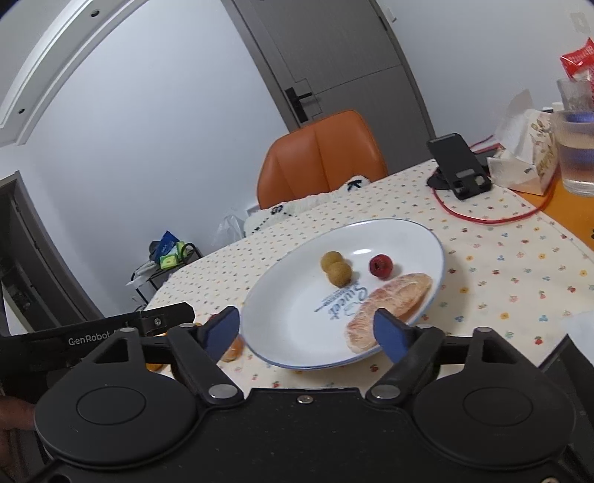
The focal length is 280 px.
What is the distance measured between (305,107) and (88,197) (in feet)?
6.399

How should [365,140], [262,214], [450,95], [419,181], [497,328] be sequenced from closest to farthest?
1. [497,328]
2. [419,181]
3. [365,140]
4. [262,214]
5. [450,95]

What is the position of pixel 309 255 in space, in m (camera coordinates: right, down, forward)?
(0.005, 0.013, 0.346)

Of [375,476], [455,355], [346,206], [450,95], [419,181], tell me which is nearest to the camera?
[375,476]

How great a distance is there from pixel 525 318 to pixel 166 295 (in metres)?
0.614

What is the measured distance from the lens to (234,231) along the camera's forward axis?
67.25 inches

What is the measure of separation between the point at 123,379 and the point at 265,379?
0.668 ft

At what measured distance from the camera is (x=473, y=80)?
0.881 m

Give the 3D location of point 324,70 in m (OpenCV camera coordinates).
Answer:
(0.114, -1.081, 1.467)

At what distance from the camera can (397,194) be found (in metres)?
0.450

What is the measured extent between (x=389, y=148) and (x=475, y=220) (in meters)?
1.568

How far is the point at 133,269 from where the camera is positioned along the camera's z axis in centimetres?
213.8

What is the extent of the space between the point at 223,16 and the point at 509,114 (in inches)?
72.96

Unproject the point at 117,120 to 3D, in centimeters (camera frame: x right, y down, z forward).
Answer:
(-141.5, -93.7, 157.5)

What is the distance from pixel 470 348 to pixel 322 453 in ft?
0.192

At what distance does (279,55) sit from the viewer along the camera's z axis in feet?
4.676

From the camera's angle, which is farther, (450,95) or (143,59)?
(143,59)

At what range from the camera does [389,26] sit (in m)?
1.286

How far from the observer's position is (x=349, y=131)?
764mm

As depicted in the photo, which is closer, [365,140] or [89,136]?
[365,140]

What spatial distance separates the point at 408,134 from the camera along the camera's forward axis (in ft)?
5.367

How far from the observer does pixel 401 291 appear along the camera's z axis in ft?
0.705

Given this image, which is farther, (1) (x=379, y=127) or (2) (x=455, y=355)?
(1) (x=379, y=127)
